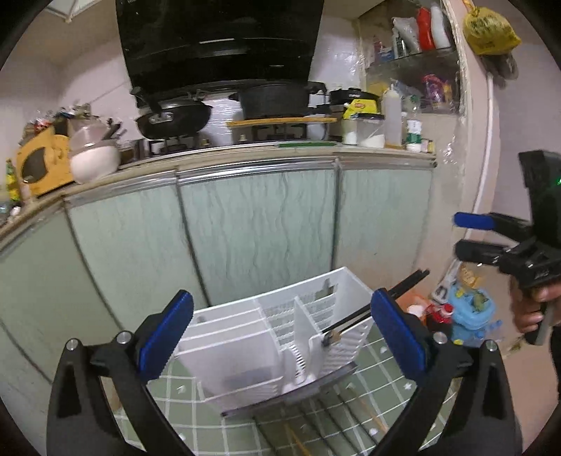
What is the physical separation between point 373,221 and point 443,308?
0.408 m

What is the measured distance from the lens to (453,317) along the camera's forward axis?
602mm

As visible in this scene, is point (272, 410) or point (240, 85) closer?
point (272, 410)

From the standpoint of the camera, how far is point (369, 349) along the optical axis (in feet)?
1.160

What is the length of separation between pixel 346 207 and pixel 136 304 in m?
0.823

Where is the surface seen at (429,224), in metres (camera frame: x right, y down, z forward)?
(0.612, -0.035, 0.735)

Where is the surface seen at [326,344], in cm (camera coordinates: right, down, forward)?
(5.3, 13.0, 22.4)

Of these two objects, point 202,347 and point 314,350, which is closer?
point 202,347

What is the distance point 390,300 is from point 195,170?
1.804 feet

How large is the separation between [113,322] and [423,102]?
5.314 feet

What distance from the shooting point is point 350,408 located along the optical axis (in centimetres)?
24.6

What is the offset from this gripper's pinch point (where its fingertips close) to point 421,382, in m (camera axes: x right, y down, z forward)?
(0.049, 0.017, -0.081)

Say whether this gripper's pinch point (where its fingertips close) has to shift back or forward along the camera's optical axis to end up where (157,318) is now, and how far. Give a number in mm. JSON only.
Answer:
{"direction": "back", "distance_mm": 52}

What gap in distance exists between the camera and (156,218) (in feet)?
1.787

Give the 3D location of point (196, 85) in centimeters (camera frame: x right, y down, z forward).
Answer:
(-41.3, -72.5, 81.5)

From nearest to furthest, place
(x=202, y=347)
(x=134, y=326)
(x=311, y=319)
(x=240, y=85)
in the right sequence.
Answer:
(x=202, y=347)
(x=311, y=319)
(x=134, y=326)
(x=240, y=85)

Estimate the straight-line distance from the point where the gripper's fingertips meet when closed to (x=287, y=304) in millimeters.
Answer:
162

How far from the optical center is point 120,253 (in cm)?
55.6

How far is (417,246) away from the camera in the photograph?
0.800m

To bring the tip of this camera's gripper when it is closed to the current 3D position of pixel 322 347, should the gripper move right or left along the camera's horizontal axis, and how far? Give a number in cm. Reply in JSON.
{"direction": "right", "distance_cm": 4.9}

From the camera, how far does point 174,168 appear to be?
510 millimetres

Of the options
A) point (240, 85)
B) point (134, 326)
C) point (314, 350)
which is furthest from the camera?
point (240, 85)

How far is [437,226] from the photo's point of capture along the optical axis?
2.275ft

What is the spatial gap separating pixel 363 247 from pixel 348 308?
0.471 meters

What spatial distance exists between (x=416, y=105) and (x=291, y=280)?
82.5cm

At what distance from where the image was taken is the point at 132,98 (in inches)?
30.77

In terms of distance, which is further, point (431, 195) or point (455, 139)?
point (431, 195)
